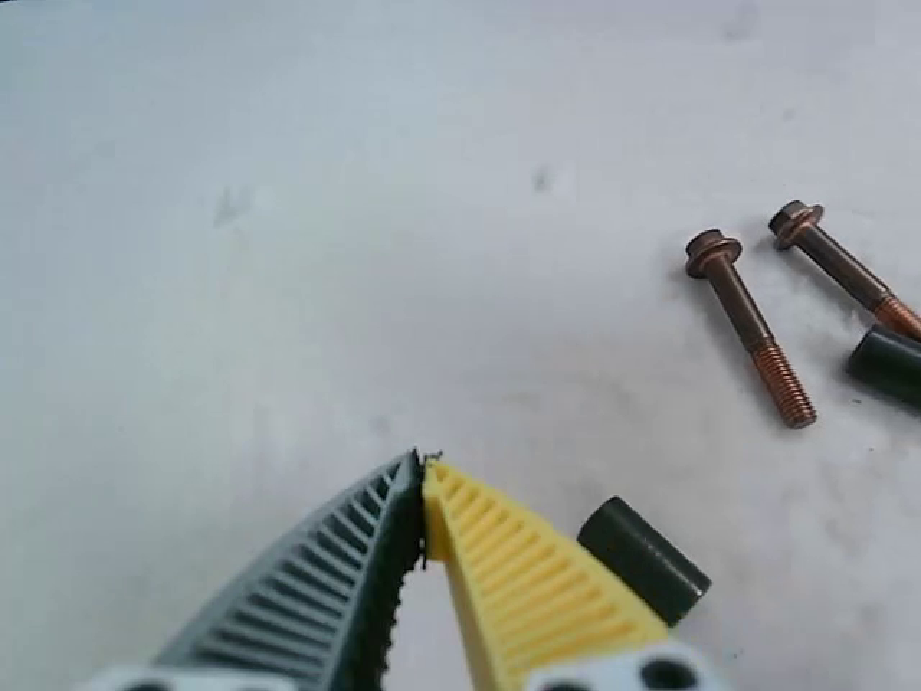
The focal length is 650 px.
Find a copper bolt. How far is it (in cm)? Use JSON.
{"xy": [711, 251], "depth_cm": 23.2}
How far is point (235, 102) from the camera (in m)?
0.339
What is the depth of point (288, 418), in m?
0.227
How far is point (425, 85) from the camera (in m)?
0.329
